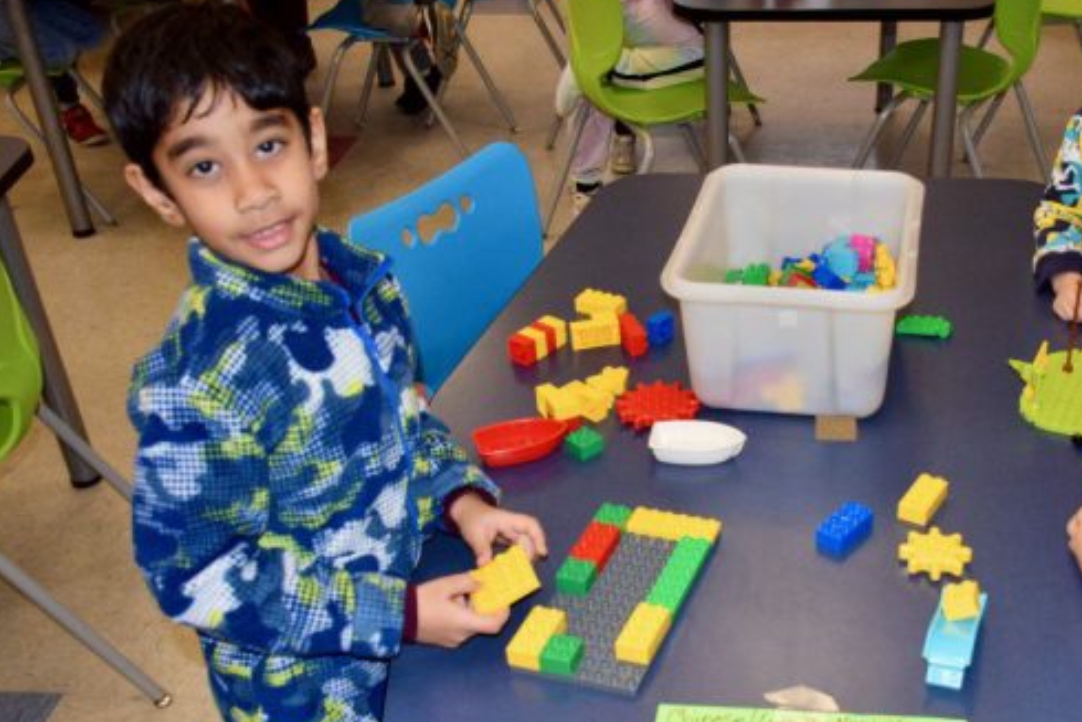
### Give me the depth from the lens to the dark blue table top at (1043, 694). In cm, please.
138.4cm

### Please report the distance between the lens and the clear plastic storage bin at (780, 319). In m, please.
1.659m

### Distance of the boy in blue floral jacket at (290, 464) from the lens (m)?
1.499m

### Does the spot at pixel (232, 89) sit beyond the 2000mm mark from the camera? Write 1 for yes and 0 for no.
0

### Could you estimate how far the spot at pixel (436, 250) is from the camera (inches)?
82.2in

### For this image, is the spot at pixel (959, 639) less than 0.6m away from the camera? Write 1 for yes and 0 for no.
0

